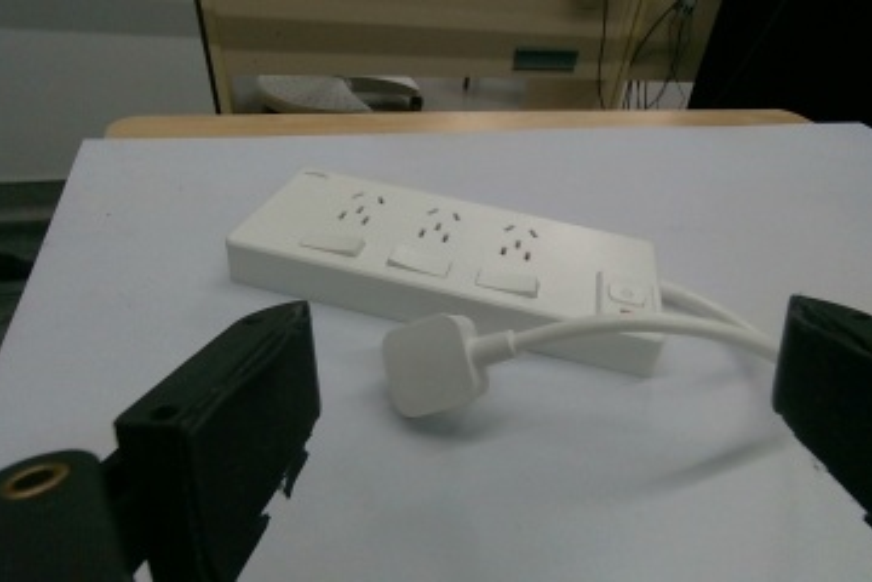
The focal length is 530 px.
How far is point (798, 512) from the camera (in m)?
0.20
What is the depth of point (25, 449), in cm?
18.2
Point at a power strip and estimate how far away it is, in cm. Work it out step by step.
Location: (398, 253)
Opposite edges: (246, 221), (659, 308)
Apparent size = sqrt((659 - 246)**2 + (308 - 221)**2) = 422 px
Actual size ~ 21.0 cm
Distance from the camera = focal length * actual size / apparent size = 530 * 21.0 / 422 = 26.4 cm
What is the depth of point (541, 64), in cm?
156.3
